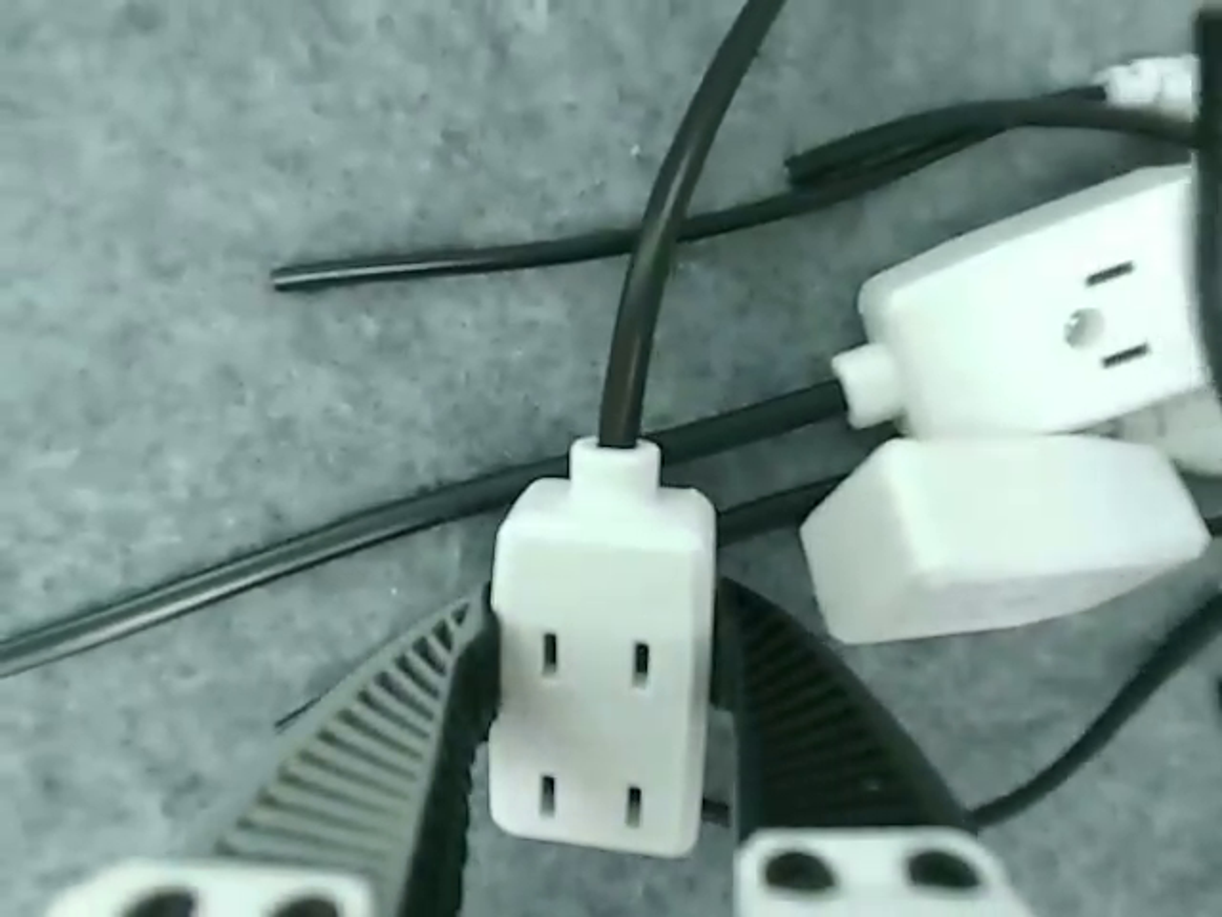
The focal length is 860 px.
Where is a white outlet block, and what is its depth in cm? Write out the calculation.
Pixel: (602, 696)
Opposite edges: (500, 640), (710, 652)
Size in the image = √((710 − 500)² + (652 − 640)²) = 210 px
Actual size ≈ 2.7 cm
Depth = focal length × actual size / size in the image = 860 × 2.7 / 210 = 11.1 cm
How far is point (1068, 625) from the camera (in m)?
0.133
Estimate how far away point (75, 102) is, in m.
0.102
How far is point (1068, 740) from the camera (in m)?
0.140
